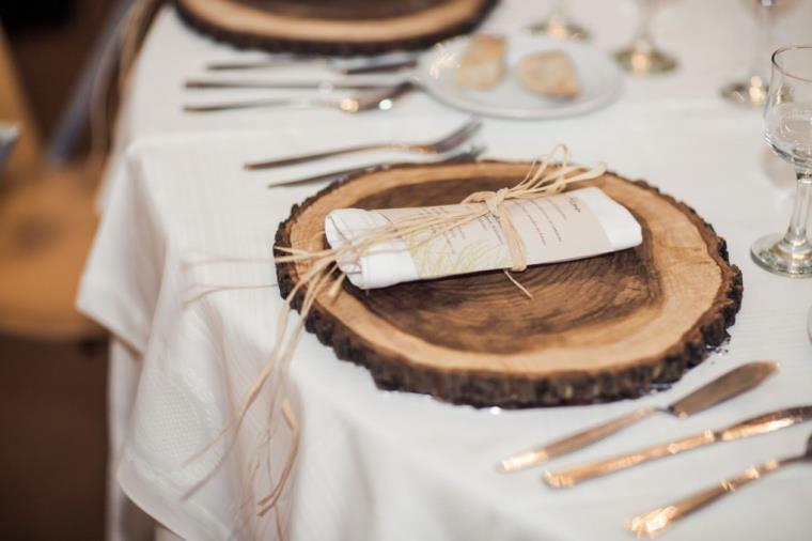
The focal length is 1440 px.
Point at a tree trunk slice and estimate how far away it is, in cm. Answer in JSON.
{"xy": [511, 328], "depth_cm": 95.4}
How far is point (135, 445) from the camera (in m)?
1.096
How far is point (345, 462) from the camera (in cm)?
95.1
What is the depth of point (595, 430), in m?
0.909
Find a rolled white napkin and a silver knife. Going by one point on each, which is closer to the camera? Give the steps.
Rolled white napkin: at (485, 238), depth ≈ 100.8 cm
Silver knife: at (621, 422), depth ≈ 91.3 cm
Comparison: 91.3 < 100.8
Closer: silver knife
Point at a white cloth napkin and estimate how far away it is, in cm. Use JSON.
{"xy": [406, 268], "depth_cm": 97.9}
